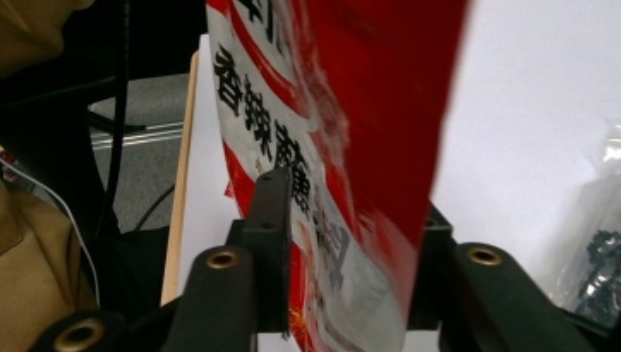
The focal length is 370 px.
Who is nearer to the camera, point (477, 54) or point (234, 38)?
point (234, 38)
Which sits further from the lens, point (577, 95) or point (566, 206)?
point (577, 95)
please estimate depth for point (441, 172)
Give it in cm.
26.6 centimetres
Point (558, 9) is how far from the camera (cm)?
39.9 centimetres
